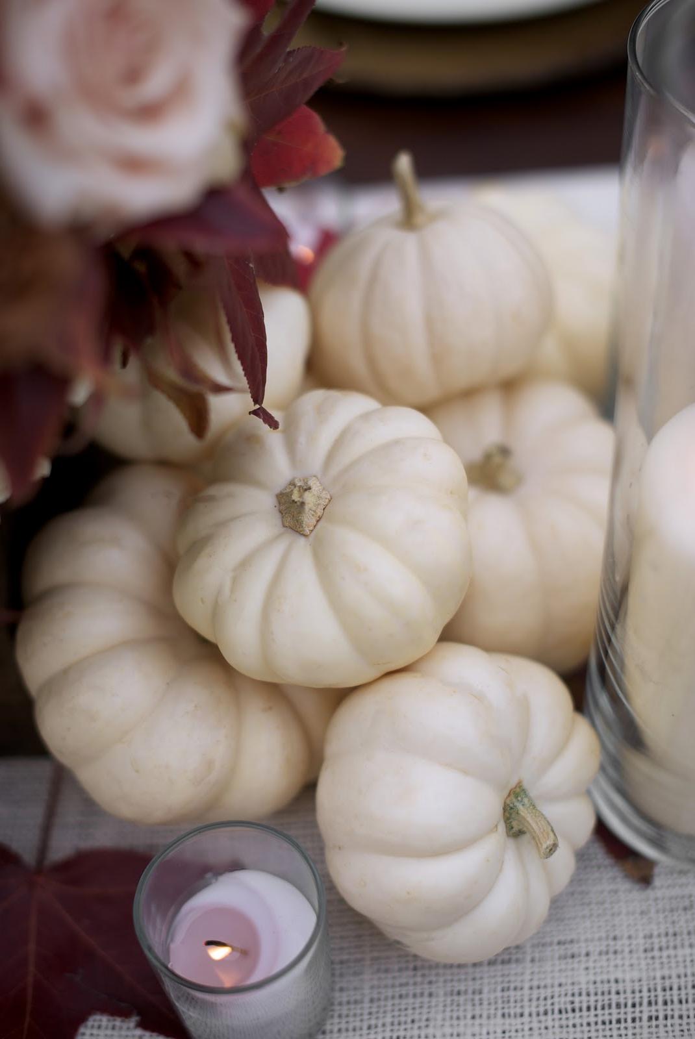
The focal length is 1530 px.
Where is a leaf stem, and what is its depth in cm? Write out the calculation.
Location: (49, 815)
Opposite edges: (37, 872), (58, 763)
Span in pixels = sqrt((58 - 37)^2 + (872 - 763)^2) = 111 px
Physical span ≈ 3.3 cm
Distance from the camera = focal length * physical span / span in pixels = 1530 * 3.3 / 111 = 45.5 cm
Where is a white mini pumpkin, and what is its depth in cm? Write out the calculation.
Location: (151, 671)
Opposite edges: (57, 519), (238, 815)
Span in pixels = sqrt((238 - 57)^2 + (815 - 519)^2) = 347 px
Physical span ≈ 9.5 cm
Distance from the camera = focal length * physical span / span in pixels = 1530 * 9.5 / 347 = 41.9 cm
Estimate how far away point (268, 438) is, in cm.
41.9
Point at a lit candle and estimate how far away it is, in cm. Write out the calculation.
Location: (240, 929)
Opposite edges: (169, 958), (308, 902)
Span in pixels = sqrt((308 - 169)^2 + (958 - 902)^2) = 150 px
Physical span ≈ 3.9 cm
Distance from the camera = focal length * physical span / span in pixels = 1530 * 3.9 / 150 = 39.8 cm
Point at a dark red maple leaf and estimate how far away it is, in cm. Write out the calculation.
Location: (245, 323)
Opposite edges: (228, 257), (268, 423)
Span in pixels = sqrt((268 - 228)^2 + (423 - 257)^2) = 171 px
Physical span ≈ 4.2 cm
Distance from the camera = focal length * physical span / span in pixels = 1530 * 4.2 / 171 = 37.6 cm
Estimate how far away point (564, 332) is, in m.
0.530
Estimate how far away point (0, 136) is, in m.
0.278
